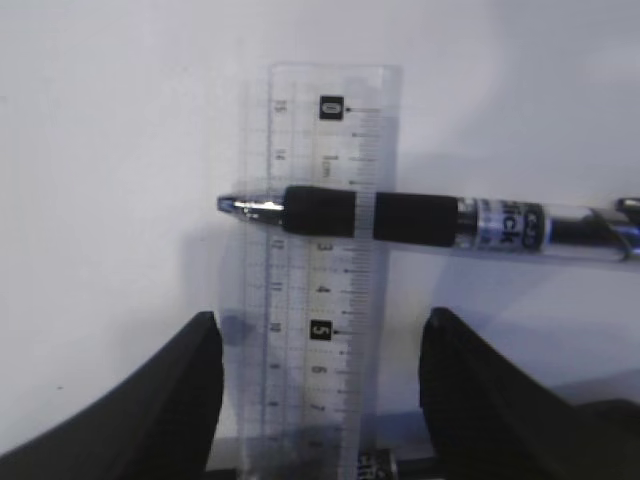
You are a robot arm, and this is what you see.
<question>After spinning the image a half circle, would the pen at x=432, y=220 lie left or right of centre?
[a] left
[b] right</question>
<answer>a</answer>
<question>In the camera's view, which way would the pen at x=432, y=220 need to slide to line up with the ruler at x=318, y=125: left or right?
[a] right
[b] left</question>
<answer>b</answer>
